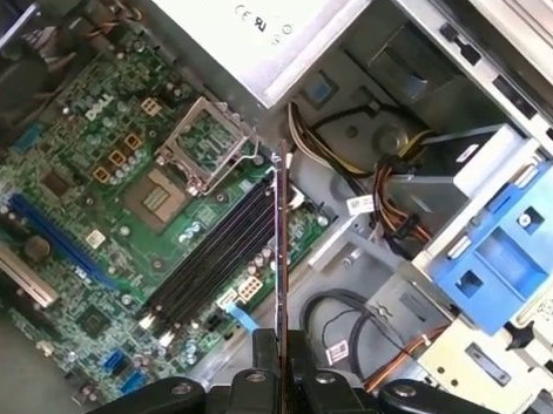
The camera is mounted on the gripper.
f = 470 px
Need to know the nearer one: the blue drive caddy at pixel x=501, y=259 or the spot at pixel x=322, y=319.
The blue drive caddy at pixel x=501, y=259 is closer to the camera.

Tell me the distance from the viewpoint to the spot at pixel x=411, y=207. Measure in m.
Depth: 0.358 metres.

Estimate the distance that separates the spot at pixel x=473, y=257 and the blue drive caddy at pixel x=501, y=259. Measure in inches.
0.7 inches

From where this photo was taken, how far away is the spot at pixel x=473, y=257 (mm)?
Around 234 millimetres.

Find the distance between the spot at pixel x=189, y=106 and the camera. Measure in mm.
It's about 369 millimetres away.

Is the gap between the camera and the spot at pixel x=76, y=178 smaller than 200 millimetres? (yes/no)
No.

